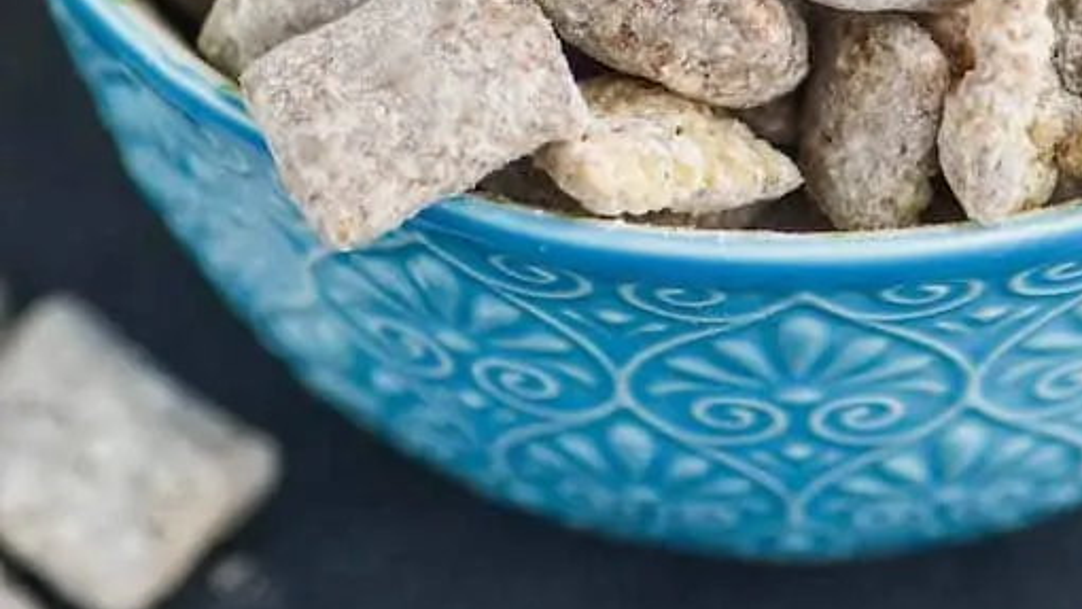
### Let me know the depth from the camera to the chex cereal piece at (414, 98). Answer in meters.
0.289 metres.

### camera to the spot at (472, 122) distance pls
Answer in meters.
0.287 metres.

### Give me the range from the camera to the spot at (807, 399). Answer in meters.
0.309 metres.

